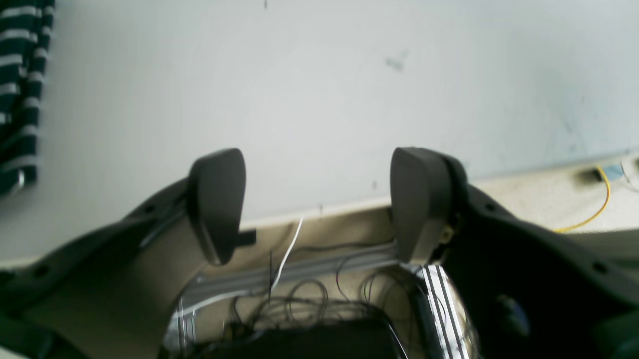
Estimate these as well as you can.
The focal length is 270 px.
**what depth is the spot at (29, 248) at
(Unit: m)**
Approximately 0.198 m.

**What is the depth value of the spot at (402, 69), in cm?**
Looks like 19.0 cm.

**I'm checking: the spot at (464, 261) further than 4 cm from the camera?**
yes

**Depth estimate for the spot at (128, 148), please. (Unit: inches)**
8.0 in, roughly.

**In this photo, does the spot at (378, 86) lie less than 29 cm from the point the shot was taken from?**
yes

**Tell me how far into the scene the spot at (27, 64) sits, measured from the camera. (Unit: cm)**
23.7 cm from the camera.

